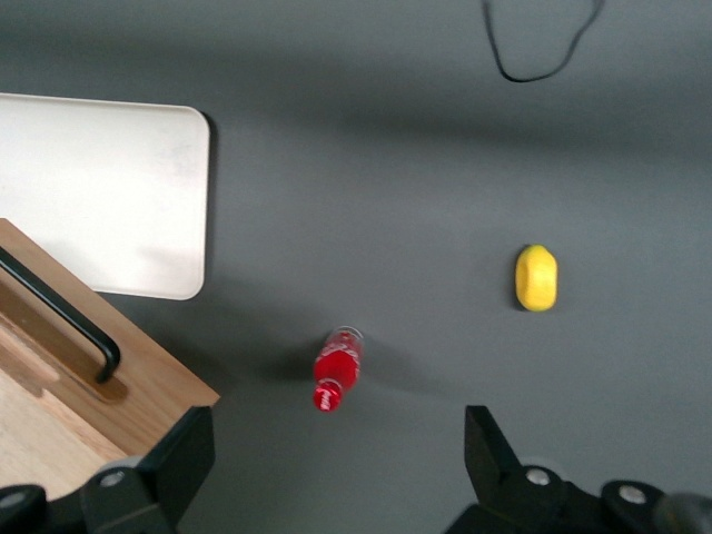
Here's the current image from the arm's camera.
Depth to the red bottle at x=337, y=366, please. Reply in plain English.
The depth is 479 mm.
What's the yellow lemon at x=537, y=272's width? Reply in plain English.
51 mm or so.
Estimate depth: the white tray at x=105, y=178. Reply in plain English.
Depth: 607 mm.
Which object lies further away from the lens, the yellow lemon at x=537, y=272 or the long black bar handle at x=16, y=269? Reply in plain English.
The yellow lemon is the farther one.
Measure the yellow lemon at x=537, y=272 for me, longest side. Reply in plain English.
Approximately 85 mm.
